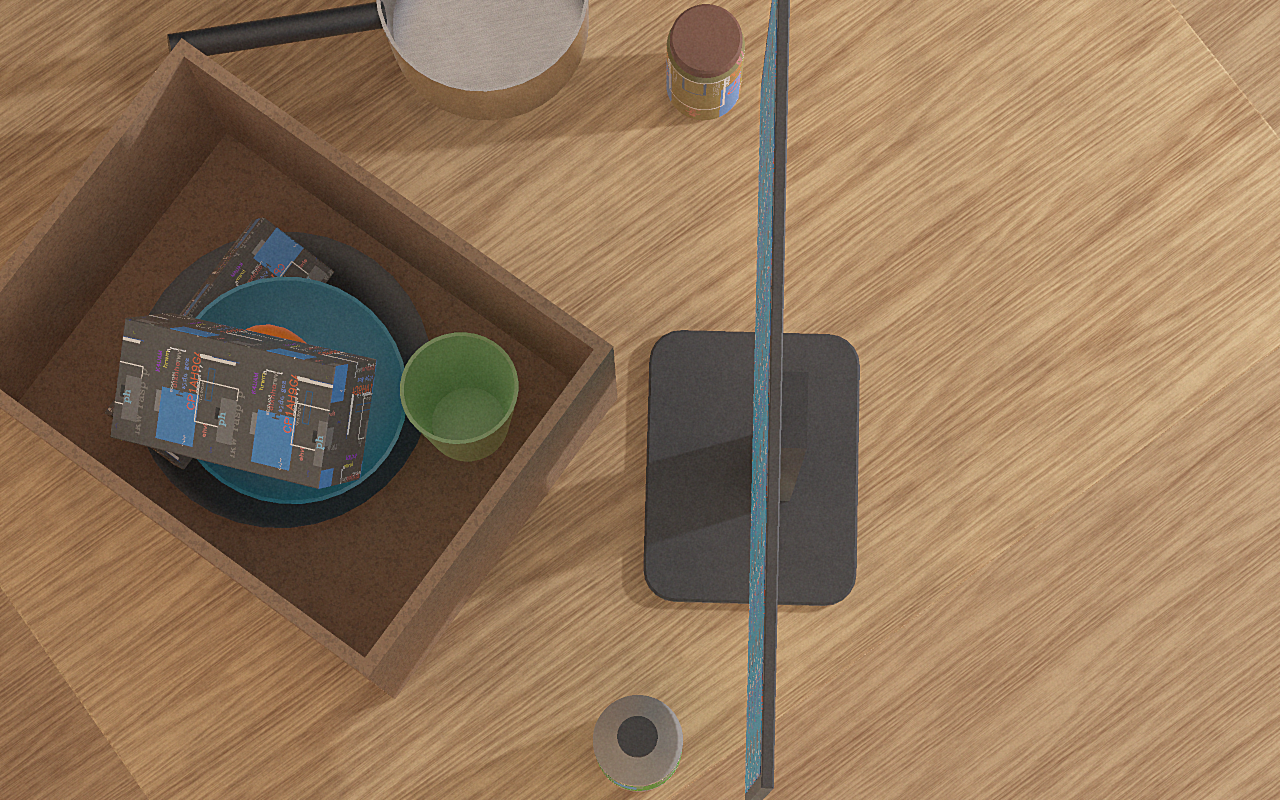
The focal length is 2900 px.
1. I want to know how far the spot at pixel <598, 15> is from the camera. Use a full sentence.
From the lens, the spot at pixel <598, 15> is about 7.9 ft away.
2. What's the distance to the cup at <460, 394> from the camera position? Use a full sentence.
The camera sees the cup at <460, 394> at a depth of 7.5 ft.
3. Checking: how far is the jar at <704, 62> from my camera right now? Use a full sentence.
From the lens, the jar at <704, 62> is about 7.4 ft away.
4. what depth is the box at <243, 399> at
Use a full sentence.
The depth of the box at <243, 399> is 6.9 ft.
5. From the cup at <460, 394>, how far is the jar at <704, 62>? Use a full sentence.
The vector from the cup at <460, 394> to the jar at <704, 62> has a length of 1.1 ft.
